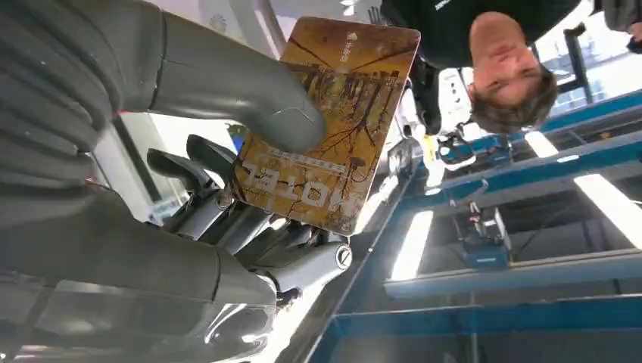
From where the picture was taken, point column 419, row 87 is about 76 in away.
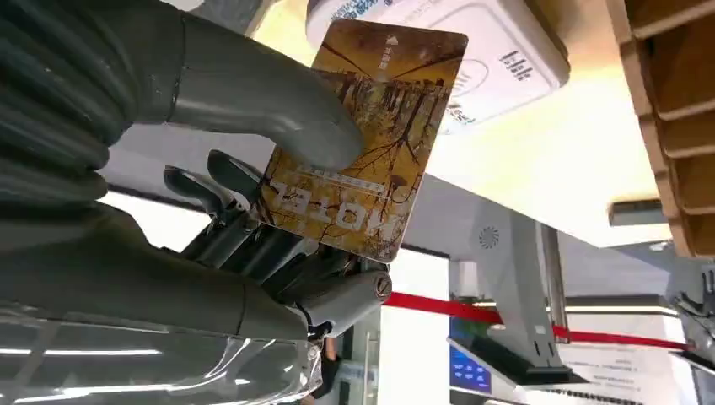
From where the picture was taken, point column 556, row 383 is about 46 in away.
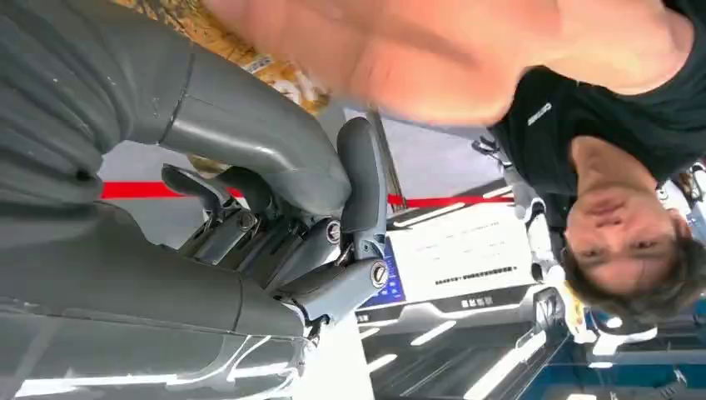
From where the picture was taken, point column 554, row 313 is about 160 in away.
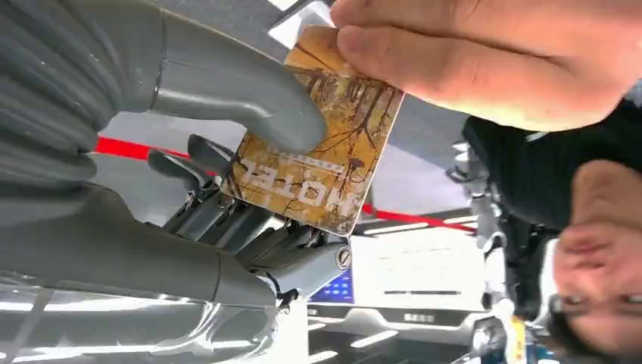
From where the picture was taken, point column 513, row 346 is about 55 in away.
